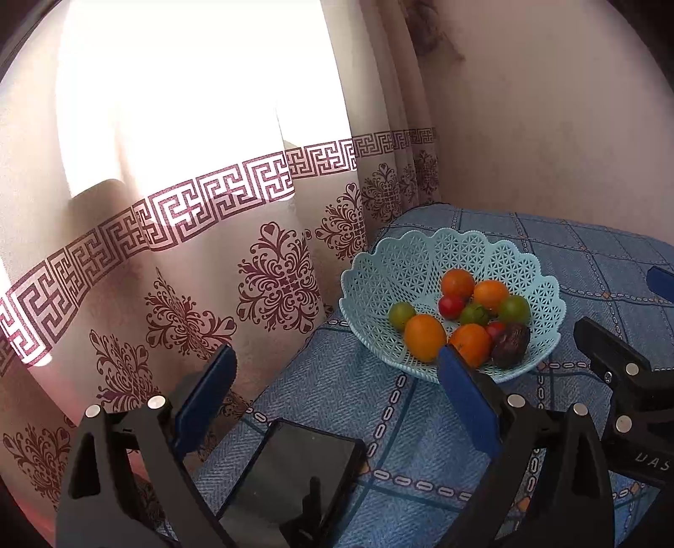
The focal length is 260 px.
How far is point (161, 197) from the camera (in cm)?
16.7
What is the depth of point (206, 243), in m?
0.209
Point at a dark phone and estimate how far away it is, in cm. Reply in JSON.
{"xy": [282, 482], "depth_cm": 13.6}
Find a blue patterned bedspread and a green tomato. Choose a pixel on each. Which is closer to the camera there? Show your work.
Blue patterned bedspread: pixel (422, 474), depth ~ 12.7 cm
Green tomato: pixel (403, 311), depth ~ 23.5 cm
Depths: 12.7 < 23.5
Answer: blue patterned bedspread
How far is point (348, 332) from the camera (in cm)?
26.0
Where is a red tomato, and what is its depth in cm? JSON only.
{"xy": [450, 307], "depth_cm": 23.3}
